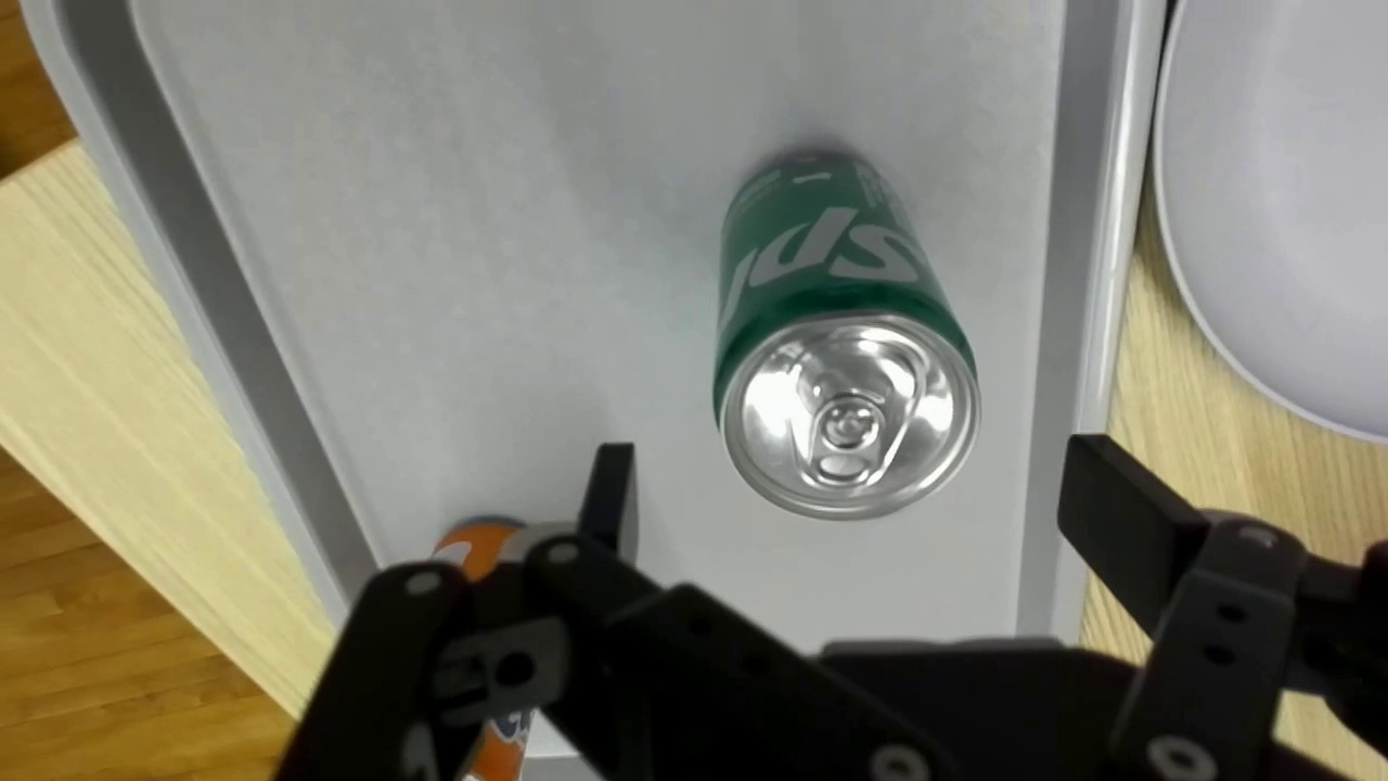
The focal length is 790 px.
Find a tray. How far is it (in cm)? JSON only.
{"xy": [434, 283], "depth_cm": 26.7}
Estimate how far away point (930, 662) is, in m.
0.091
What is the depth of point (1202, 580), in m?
0.096
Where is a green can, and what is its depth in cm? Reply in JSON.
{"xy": [838, 314], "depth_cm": 15.3}
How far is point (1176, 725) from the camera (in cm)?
7.3
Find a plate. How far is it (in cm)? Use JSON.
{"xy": [1289, 217], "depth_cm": 24.1}
